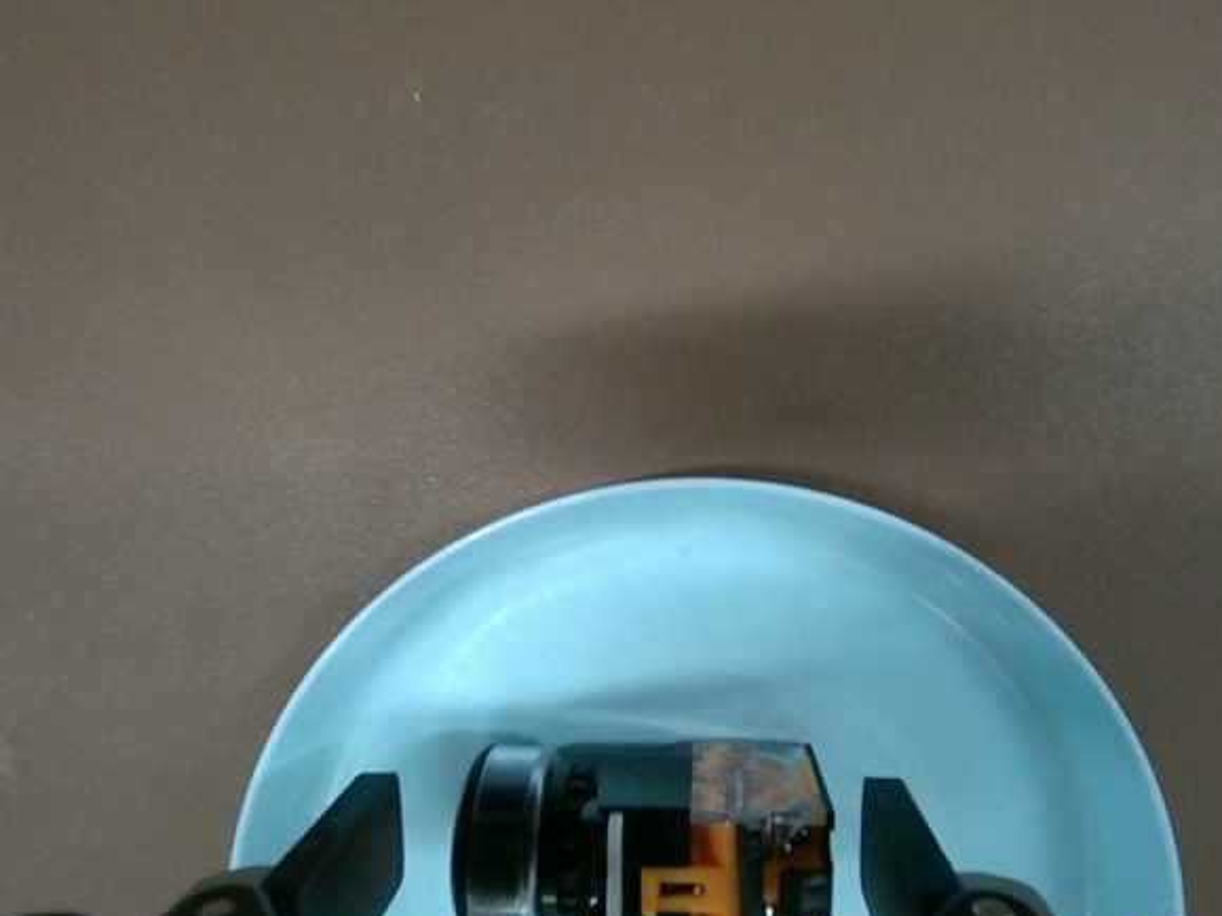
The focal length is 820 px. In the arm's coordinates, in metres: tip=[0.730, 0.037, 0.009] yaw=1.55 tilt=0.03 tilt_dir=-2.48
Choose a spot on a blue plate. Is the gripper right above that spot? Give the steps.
Blue plate: pixel (678, 606)
Spot straight below the gripper: (630, 824)
Offset right in the image ≈ 0.011 m
Offset up in the image ≈ 0.043 m
Image right, in the arm's axes = (cos(yaw), sin(yaw)) = (cos(1.55), sin(1.55)) = (0.021, 1.000)
Image up, in the arm's axes = (-sin(yaw), cos(yaw)) = (-1.000, 0.021)
Move = offset right * image right + offset up * image up = 0.011 * (0.021, 1.000) + 0.043 * (-1.000, 0.021) = (-0.043, 0.012) m
Goal = tip + move = (0.730, 0.037) + (-0.043, 0.012) = (0.687, 0.049) m
Distance to move = sqrt((-0.043)^2 + 0.012^2) = 0.045 m
Lined up (within 0.02 m)? 0.045 >= 0.02, so no
